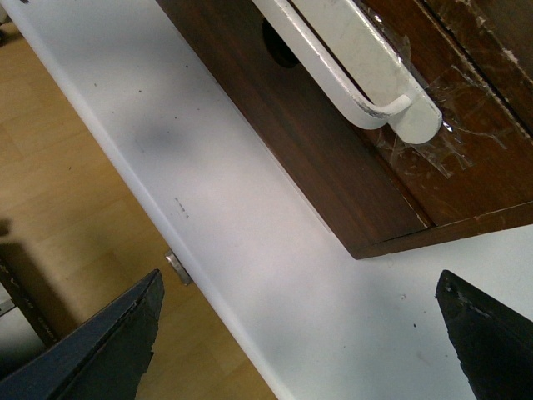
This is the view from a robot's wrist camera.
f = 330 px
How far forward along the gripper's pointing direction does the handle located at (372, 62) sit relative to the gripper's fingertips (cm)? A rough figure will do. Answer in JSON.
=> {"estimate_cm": 12}
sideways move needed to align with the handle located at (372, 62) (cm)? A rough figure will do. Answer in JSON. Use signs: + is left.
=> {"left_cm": -5}
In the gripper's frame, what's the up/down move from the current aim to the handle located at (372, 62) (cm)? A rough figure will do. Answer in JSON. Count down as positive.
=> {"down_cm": -5}
